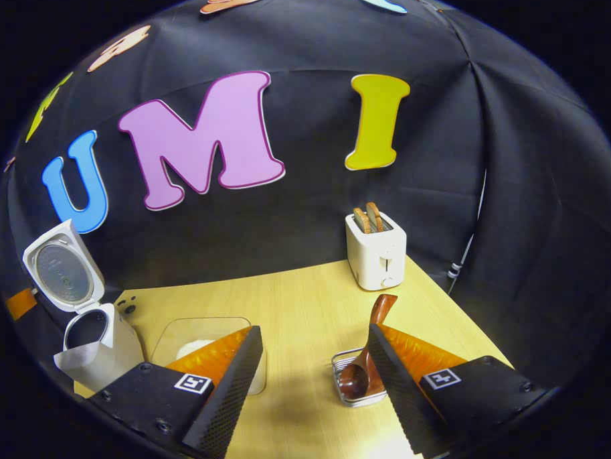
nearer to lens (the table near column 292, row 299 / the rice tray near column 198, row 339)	The rice tray
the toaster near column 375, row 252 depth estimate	47.6 centimetres
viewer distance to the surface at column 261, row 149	43.5 centimetres
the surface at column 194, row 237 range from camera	53.8 centimetres
